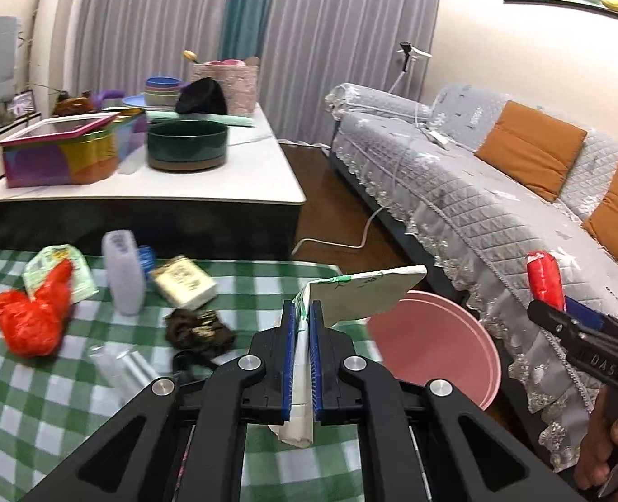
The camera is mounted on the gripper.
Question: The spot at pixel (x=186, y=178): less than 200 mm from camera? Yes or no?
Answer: no

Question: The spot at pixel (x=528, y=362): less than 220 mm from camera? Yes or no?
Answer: no

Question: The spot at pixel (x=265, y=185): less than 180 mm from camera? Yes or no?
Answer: no

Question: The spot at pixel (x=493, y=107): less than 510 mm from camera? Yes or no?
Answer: no

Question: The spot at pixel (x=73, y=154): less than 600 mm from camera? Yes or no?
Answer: yes

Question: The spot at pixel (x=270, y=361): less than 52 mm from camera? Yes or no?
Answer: no

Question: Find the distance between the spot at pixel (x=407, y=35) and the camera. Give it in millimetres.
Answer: approximately 1726 mm

